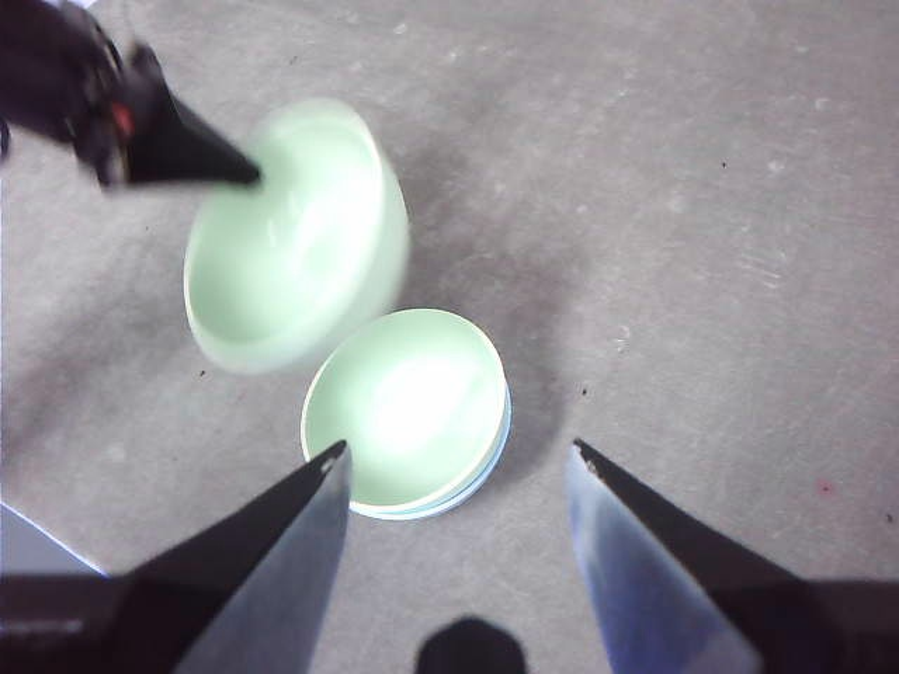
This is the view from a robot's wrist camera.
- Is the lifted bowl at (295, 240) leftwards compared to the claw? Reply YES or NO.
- YES
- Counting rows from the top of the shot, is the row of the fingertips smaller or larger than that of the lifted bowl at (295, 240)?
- larger
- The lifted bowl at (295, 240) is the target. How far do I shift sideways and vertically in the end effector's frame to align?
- 12.0 cm to the left; 3.1 cm down
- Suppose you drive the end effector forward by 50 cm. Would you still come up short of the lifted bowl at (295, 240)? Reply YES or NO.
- NO
